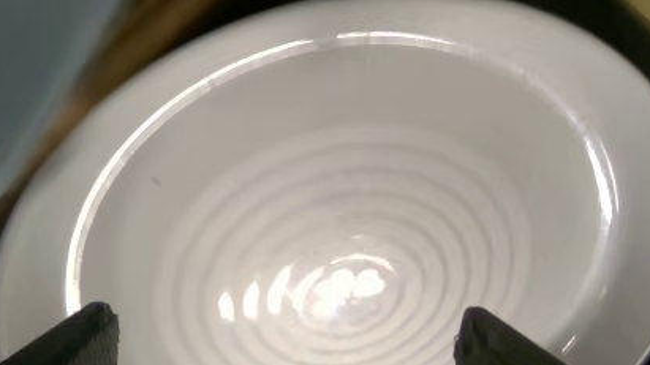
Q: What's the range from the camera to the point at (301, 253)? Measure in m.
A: 0.15 meters
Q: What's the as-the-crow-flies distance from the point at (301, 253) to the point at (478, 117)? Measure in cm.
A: 6 centimeters
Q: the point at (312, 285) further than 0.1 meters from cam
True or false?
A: true
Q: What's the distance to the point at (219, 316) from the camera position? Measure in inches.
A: 6 inches
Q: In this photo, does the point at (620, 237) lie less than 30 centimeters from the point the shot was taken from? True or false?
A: true
